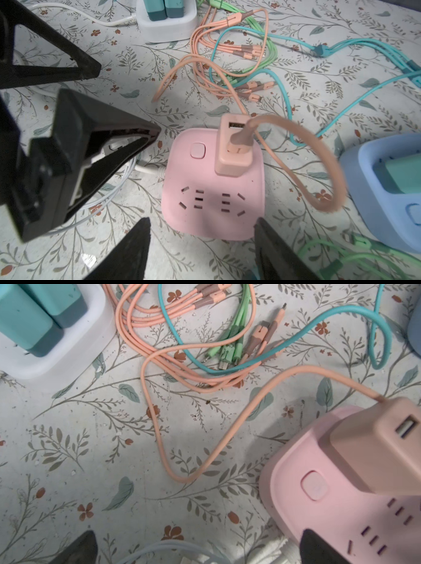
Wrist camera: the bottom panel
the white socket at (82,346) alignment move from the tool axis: 9.0 centimetres left, then 6.6 centimetres up.
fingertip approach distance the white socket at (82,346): 11.3 centimetres.
